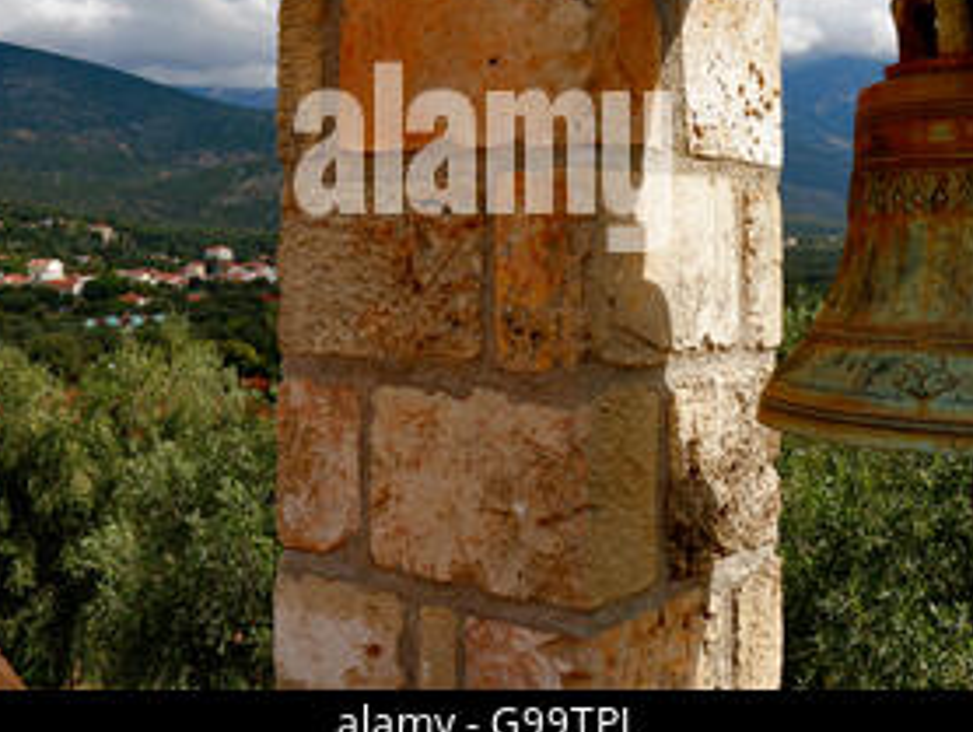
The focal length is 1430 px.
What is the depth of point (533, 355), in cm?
178.3
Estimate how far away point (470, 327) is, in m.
1.845
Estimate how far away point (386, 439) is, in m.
1.926
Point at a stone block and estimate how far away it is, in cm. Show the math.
Location: (502, 22)
Edge pixels: (341, 36), (652, 12)
Size in pixels = √((652 - 341)² + (36 - 12)²) = 312 px
True size ≈ 40.2 cm
Depth = focal length × true size / size in pixels = 1430 × 40.2 / 312 = 184.3 cm
